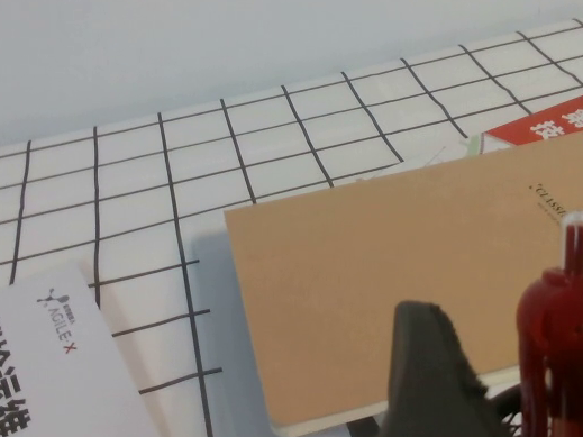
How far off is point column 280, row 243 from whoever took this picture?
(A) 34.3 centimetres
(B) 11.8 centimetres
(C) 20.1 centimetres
A
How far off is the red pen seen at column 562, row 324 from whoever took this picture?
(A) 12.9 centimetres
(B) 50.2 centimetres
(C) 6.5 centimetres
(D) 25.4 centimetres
A
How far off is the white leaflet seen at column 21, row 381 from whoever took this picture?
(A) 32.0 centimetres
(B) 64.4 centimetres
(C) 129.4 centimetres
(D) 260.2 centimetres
A
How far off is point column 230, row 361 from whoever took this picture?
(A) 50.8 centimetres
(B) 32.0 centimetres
B
